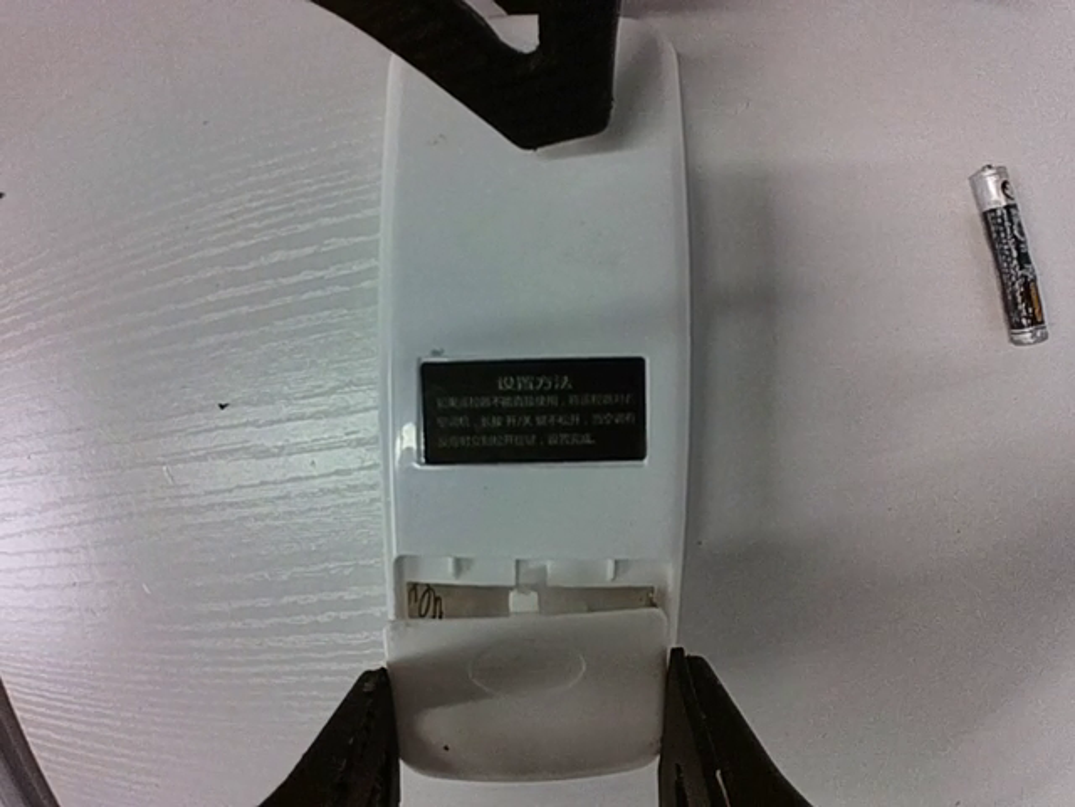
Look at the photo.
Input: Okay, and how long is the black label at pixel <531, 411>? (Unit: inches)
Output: I'd say 1.4 in.
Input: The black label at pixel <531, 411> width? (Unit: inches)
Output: Best guess: 0.6 in.
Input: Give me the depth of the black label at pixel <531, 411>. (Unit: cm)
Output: 9.4 cm.
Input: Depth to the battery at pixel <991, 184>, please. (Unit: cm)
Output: 9.6 cm or so.
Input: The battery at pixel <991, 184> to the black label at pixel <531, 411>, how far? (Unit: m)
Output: About 0.118 m apart.
